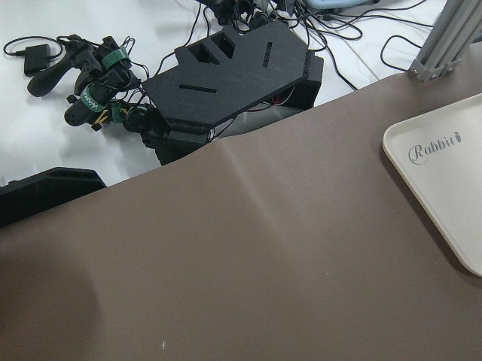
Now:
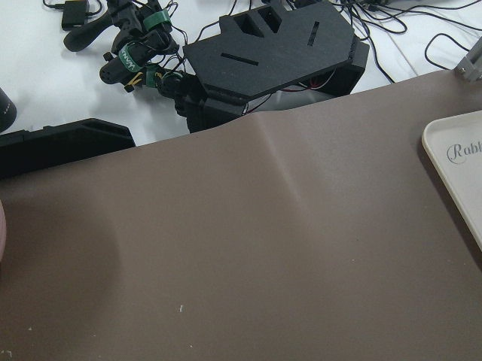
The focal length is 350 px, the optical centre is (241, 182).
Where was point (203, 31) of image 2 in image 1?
[163, 62]
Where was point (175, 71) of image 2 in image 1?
[139, 105]
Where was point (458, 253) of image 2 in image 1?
[429, 253]
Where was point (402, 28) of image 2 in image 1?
[358, 34]
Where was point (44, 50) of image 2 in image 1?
[9, 99]
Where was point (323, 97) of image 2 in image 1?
[288, 111]
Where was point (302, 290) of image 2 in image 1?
[281, 311]
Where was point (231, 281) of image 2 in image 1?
[211, 311]
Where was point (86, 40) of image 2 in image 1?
[49, 85]
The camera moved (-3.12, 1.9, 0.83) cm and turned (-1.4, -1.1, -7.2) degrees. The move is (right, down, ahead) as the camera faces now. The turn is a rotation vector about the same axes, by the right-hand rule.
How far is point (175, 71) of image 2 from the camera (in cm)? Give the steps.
In image 1: (139, 105)
Lens distortion: small
With the camera's turn undone = (139, 105) rotated by (1.4, 1.1, 7.2) degrees = (157, 85)
Disparity in x = 157 - 175 = -18 px
Pixels from centre = 157 - 241 = -84 px
Depth = (focal length × move right - pixels from centre × move ahead) / disparity = (350 × (-3.12) - (-84) × 0.83) / (-18) = (-1092 - (-69.72)) / (-18) = -1022.28 / (-18) = 56.8 cm
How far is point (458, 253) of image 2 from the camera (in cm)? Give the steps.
In image 1: (429, 253)
Lens distortion: small
With the camera's turn undone = (429, 253) rotated by (1.4, 1.1, 7.2) degrees = (427, 268)
Disparity in x = 427 - 458 = -31 px
Pixels from centre = 427 - 241 = 186 px
Depth = (focal length × move right - pixels from centre × move ahead) / disparity = (350 × (-3.12) - 186 × 0.83) / (-31) = (-1092 - 154.38) / (-31) = -1246.38 / (-31) = 40.2 cm
